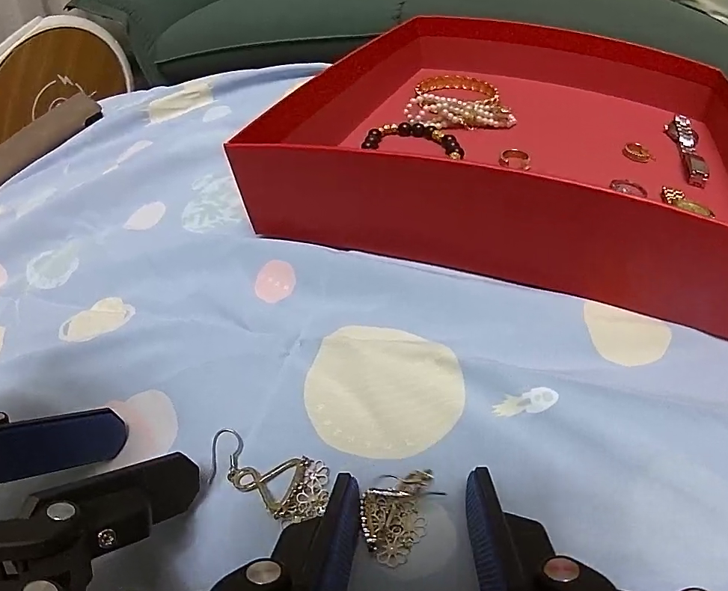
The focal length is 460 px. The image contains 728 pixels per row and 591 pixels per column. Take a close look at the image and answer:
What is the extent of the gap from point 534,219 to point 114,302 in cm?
18.8

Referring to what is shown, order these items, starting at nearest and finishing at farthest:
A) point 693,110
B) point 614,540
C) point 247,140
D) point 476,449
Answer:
point 614,540, point 476,449, point 247,140, point 693,110

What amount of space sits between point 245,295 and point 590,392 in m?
0.136

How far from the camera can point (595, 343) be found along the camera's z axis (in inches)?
5.63

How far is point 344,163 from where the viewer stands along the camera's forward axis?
0.161 meters

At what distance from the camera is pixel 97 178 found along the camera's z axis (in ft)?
0.931

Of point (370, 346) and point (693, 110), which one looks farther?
point (693, 110)

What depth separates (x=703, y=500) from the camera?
0.098 metres

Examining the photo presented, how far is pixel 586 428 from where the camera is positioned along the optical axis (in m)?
0.123

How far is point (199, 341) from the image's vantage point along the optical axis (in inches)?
6.80

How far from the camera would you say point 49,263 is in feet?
0.794

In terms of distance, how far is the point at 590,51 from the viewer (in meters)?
0.279

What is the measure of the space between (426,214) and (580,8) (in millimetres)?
796

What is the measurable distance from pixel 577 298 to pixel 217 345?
0.446ft

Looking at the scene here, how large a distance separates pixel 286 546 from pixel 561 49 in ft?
1.161

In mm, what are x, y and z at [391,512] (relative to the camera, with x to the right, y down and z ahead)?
(7, 59, 116)

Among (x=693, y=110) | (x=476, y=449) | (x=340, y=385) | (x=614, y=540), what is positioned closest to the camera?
(x=614, y=540)

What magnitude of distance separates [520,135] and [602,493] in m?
0.211

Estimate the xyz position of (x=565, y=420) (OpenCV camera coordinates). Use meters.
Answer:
(0.061, 0.037, 0.126)

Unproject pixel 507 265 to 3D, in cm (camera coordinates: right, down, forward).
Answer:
(5.2, -1.2, 16.3)

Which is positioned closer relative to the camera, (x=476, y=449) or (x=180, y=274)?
(x=476, y=449)

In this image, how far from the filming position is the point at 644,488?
10.6 centimetres

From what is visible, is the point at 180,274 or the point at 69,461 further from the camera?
the point at 180,274
